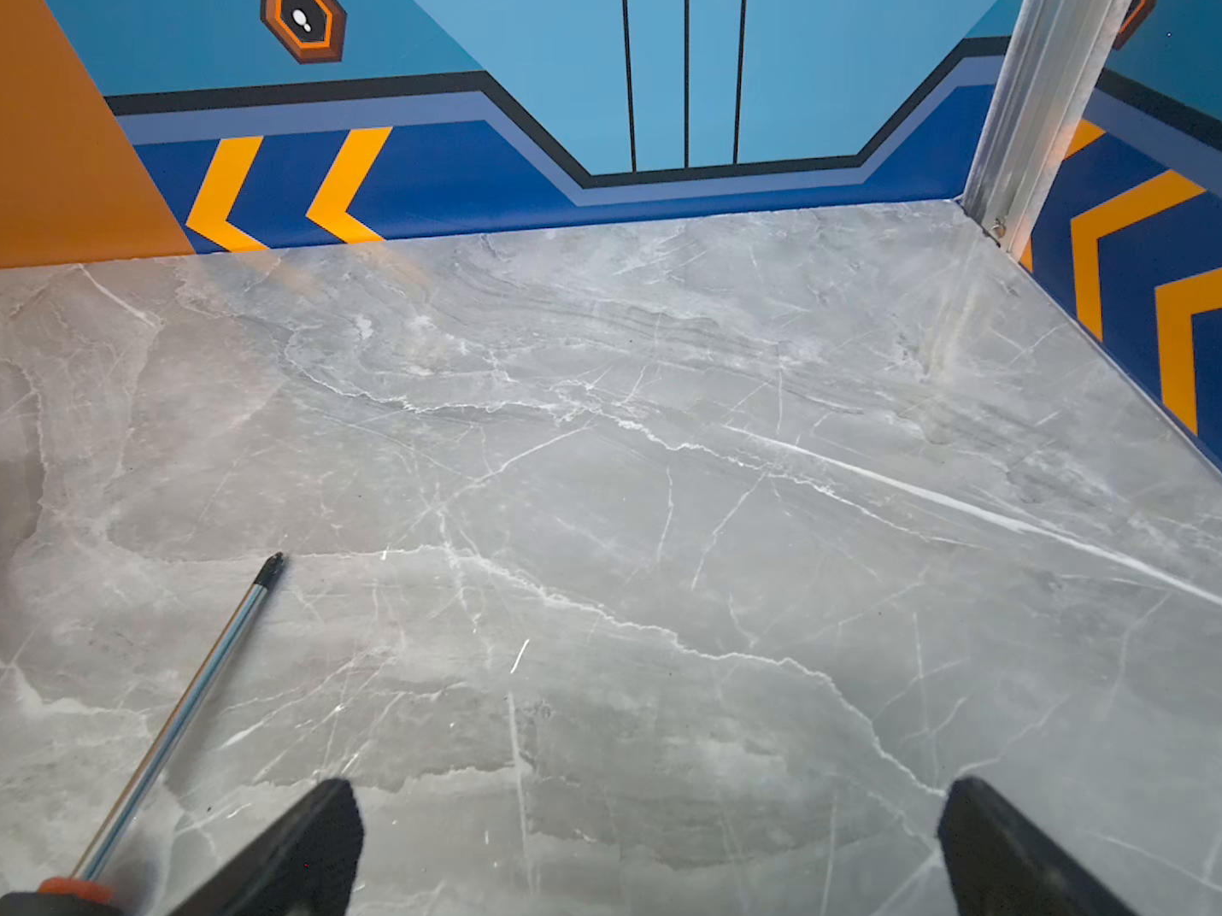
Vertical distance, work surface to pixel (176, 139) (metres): 0.05
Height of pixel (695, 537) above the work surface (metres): 0.00
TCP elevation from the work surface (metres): 0.07
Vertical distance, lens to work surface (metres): 0.18
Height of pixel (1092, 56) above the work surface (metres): 0.08
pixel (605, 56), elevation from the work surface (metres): 0.08
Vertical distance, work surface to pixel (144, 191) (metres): 0.03
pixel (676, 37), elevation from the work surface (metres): 0.09
